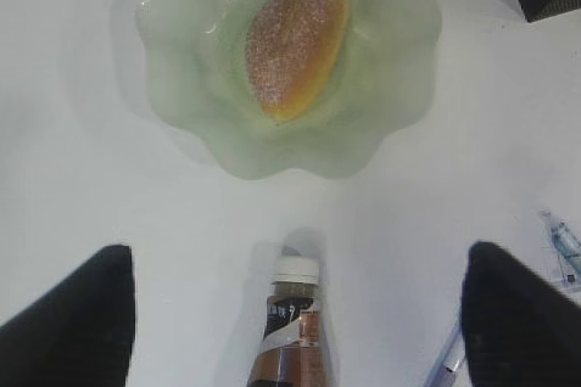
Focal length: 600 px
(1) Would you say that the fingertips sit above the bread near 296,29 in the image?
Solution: no
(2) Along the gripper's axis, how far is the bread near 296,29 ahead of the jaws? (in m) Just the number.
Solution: 0.310
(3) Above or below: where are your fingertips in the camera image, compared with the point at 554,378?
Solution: above
